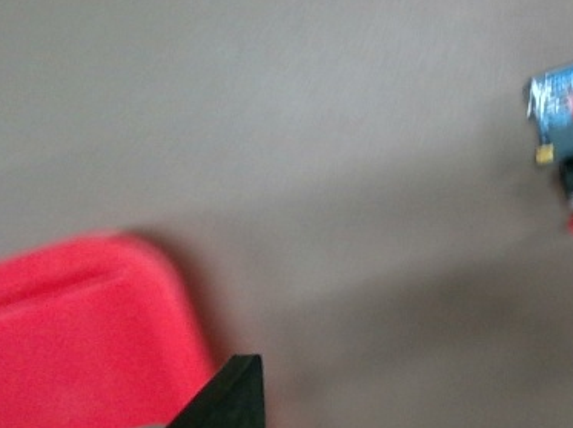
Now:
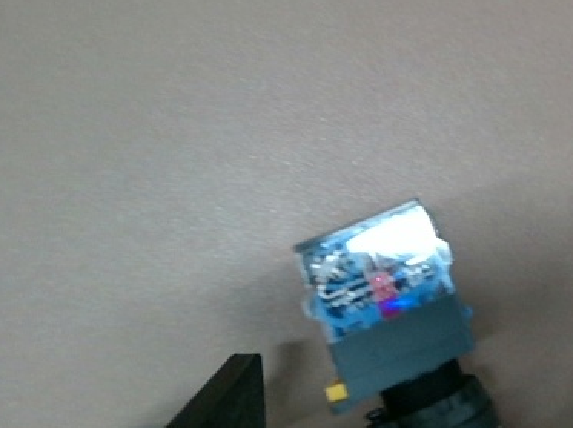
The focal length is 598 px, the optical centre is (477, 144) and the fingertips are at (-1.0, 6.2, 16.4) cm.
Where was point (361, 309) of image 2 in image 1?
[562, 114]
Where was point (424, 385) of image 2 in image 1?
out of view
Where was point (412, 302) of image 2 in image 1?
out of view
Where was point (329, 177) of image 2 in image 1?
[540, 40]
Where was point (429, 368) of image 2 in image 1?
out of view
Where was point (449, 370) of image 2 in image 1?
out of view
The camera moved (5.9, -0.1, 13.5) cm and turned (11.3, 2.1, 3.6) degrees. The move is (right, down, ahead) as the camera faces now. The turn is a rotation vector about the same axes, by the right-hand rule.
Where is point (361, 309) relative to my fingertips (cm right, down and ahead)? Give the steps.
Match in image 1: (562, 114)
Lens distortion: small
With the camera's turn undone = (562, 114) rotated by (-11.3, -2.1, -3.6) degrees = (542, 228)
Parallax in x = 542 − 361 = 181 px
Pixels from centre = 542 − 477 = 65 px
Depth = (focal length × move right − pixels from centre × move ahead) ÷ parallax = (598 × 5.9 − 65 × 13.5) ÷ 181 = (3528.2 − 877.5) ÷ 181 = 2650.7 ÷ 181 = 14.6 cm
Right of the camera = (x − centre x) × depth ÷ focal length = (361 − 477) × 14.6 ÷ 598 = -2.8 cm
Down from the camera = (y − centre y) × depth ÷ focal length = (309 − 144) × 14.6 ÷ 598 = 4.0 cm
Offset = (right, down, depth) − fingertips = (-2.8, 4.0, 14.6) − (-1.0, 6.2, 16.4) = (-1.8, -2.2, -1.8) cm
Between the fingers? no
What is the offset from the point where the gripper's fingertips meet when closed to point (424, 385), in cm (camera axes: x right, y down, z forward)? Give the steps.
Match in image 1: out of view, so can't triangulate
Estimated depth ≈ 14.9 cm
Right of the camera = (x − centre x) × depth ÷ focal length = (424 − 477) × 14.9 ÷ 598 = -1.3 cm
Down from the camera = (y − centre y) × depth ÷ focal length = (385 − 144) × 14.9 ÷ 598 = 6.0 cm
Offset = (right, down, depth) − fingertips = (-1.3, 6.0, 14.9) − (-1.0, 6.2, 16.4) = (-0.3, -0.2, -1.5) cm
Between the fingers? yes
